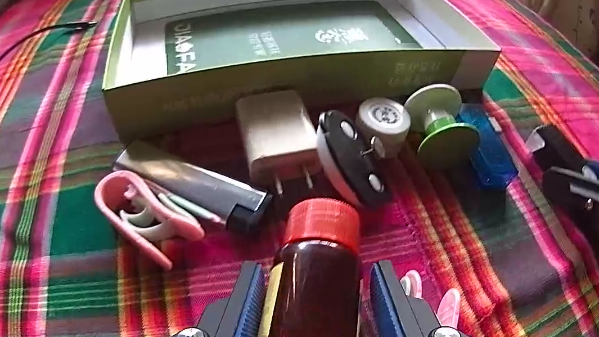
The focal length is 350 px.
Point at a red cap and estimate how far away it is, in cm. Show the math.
Location: (320, 219)
Edges: (288, 219), (359, 227)
Span in pixels = sqrt((359 - 288)**2 + (227 - 219)**2) = 71 px
Actual span ~ 2.5 cm
Depth = focal length * actual span / span in pixels = 350 * 2.5 / 71 = 12.3 cm
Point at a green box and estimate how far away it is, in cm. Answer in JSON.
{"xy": [336, 33], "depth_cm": 24.3}
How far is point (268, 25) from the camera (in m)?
0.243
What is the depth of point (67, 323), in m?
0.106
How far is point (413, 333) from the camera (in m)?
0.077
